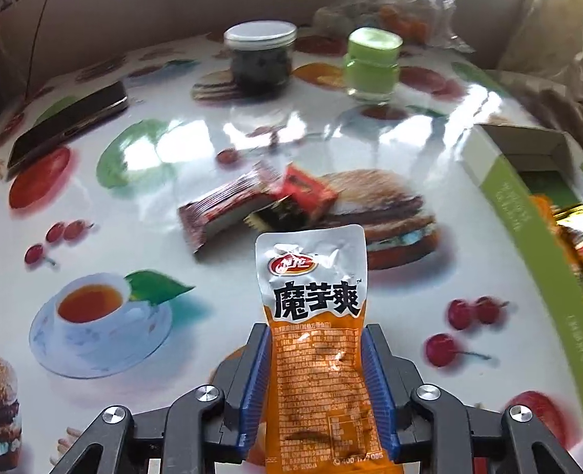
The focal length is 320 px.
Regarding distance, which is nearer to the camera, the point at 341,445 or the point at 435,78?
the point at 341,445

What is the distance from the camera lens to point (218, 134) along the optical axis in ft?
0.823

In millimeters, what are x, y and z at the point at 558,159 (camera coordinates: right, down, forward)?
(284, -89, 241)

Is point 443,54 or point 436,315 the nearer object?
point 436,315

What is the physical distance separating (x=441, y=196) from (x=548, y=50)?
65.7 cm

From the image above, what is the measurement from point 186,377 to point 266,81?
27.3 centimetres

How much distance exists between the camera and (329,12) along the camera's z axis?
0.382 m

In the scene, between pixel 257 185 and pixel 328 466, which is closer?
pixel 328 466

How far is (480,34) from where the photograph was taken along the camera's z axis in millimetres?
503

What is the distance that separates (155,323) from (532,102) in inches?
27.82

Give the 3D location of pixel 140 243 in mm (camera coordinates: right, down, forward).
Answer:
(-97, 3, 187)

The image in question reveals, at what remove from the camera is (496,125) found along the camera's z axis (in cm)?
21.0

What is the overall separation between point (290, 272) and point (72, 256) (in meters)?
0.159

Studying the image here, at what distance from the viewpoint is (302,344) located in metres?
0.118

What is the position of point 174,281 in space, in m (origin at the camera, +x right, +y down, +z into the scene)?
(-0.068, 0.025, 0.171)

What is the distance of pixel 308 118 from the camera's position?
264mm

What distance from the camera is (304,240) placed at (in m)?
0.145

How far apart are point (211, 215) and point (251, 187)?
0.101 feet

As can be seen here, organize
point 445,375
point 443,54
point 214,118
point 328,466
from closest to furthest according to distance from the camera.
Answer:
point 328,466, point 445,375, point 214,118, point 443,54

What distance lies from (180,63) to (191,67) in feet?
0.094

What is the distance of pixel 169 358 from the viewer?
14.5 centimetres

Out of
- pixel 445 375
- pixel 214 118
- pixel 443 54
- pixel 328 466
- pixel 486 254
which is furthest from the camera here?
pixel 443 54

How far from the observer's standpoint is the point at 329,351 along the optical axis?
4.57 inches
